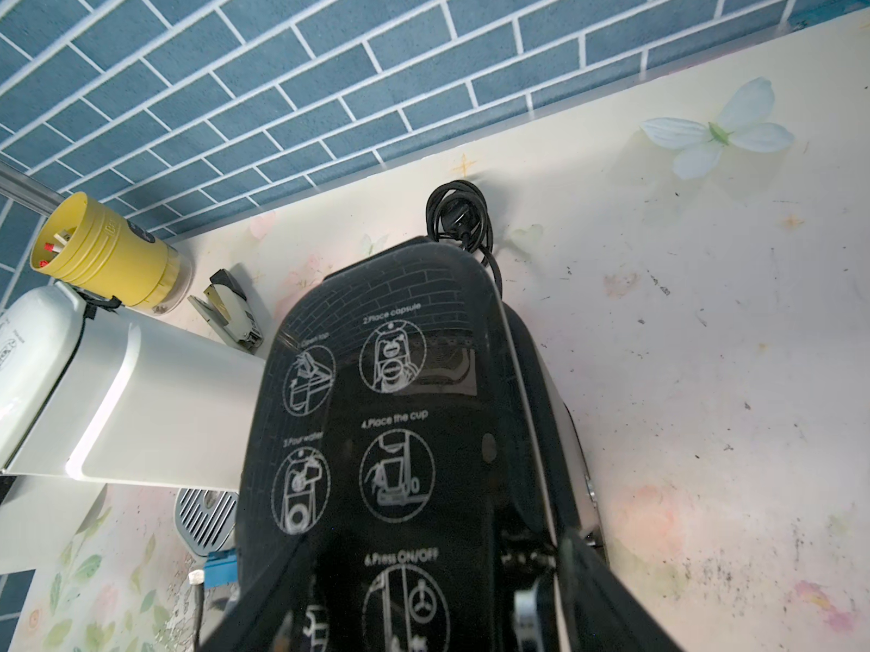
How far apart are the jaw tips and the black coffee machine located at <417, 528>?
About 0.5 in.

